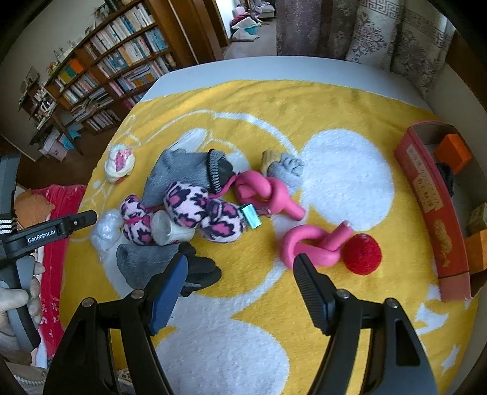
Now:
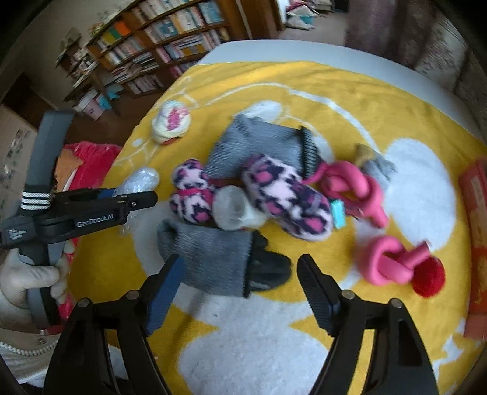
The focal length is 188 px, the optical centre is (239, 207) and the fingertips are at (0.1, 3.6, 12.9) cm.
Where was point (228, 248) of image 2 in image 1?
[162, 258]
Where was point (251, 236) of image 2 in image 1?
[178, 247]
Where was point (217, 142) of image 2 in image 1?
[148, 177]
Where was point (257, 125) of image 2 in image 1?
[176, 156]
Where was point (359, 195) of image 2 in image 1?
[264, 196]
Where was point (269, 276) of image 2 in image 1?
[198, 276]
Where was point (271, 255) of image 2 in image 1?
[199, 259]
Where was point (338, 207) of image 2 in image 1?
[249, 210]
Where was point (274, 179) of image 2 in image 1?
[183, 200]
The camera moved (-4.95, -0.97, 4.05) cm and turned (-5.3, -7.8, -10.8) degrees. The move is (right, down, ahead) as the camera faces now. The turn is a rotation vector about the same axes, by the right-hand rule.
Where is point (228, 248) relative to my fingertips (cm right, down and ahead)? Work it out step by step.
Same point in image 1: (162, 258)
Lens distortion: too large to triangulate
Depth ≈ 13.9 cm
Right of the camera = (x - centre x) × depth / focal length = (228 - 239) × 13.9 / 188 = -0.8 cm
Down from the camera = (y - centre y) × depth / focal length = (248 - 207) × 13.9 / 188 = 3.0 cm
From the fingertips = (right, down, depth) - fingertips = (-0.8, 3.0, 13.9) - (0.1, 3.6, 12.9) = (-0.9, -0.6, 1.0) cm
Would closing now pinch that exact spot? maybe
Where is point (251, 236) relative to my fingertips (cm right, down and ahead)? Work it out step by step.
Same point in image 1: (178, 247)
Lens distortion: too large to triangulate
Depth ≈ 14.6 cm
Right of the camera = (x - centre x) × depth / focal length = (251 - 239) × 14.6 / 188 = 0.9 cm
Down from the camera = (y - centre y) × depth / focal length = (236 - 207) × 14.6 / 188 = 2.3 cm
From the fingertips = (right, down, depth) - fingertips = (0.9, 2.3, 14.6) - (0.1, 3.6, 12.9) = (0.8, -1.3, 1.7) cm
Would closing now pinch that exact spot? no
